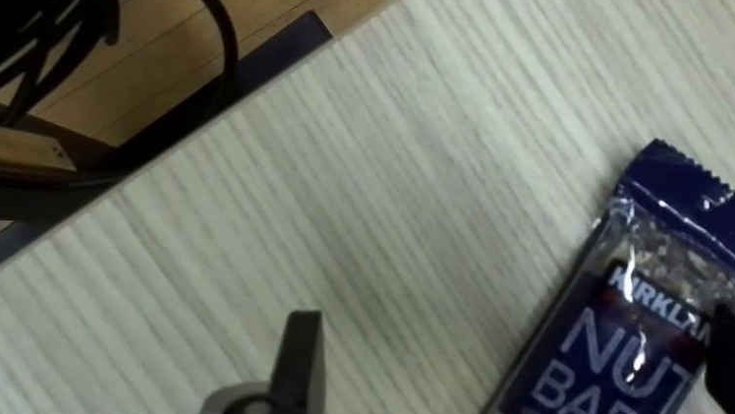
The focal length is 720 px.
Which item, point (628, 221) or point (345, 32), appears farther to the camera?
point (345, 32)

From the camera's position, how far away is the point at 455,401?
0.185 m

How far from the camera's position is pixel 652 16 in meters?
0.194

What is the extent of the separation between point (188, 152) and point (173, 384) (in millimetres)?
60

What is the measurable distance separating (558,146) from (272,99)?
7.6cm

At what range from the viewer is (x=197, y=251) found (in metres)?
0.187

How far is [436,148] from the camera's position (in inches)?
7.49

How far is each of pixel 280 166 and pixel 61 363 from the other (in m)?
0.075

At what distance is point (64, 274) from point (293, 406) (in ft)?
0.314

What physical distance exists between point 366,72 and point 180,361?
0.293ft

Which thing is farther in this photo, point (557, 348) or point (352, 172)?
point (352, 172)

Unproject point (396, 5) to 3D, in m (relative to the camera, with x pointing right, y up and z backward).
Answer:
(0.008, 0.053, -0.193)

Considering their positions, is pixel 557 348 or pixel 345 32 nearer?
pixel 557 348

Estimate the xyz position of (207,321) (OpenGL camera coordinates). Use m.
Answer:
(-0.041, -0.029, -0.185)

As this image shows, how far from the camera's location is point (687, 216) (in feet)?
0.560

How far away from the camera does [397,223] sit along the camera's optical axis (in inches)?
7.41

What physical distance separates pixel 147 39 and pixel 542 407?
1.018 m

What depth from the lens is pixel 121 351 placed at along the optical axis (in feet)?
0.603

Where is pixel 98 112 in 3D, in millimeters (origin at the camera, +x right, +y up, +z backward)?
(-391, 136, -1071)

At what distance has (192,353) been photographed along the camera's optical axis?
18.4cm

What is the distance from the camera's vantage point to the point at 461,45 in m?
0.193
